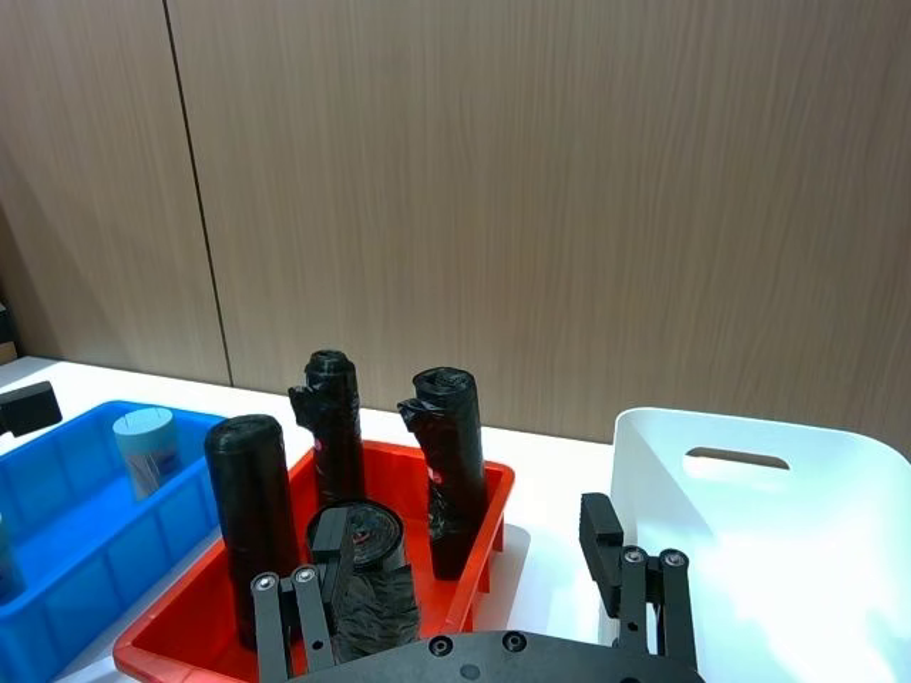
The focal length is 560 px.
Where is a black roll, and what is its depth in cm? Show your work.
Position in the image: (245, 448)
Edge pixels: (223, 535), (293, 525)
Span in pixels = √((293 - 223)² + (535 - 525)²) = 71 px
Physical span ≈ 4.2 cm
Depth = focal length × physical span / span in pixels = 560 × 4.2 / 71 = 33.1 cm
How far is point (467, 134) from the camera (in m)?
0.558
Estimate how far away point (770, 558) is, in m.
0.447
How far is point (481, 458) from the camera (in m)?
0.419
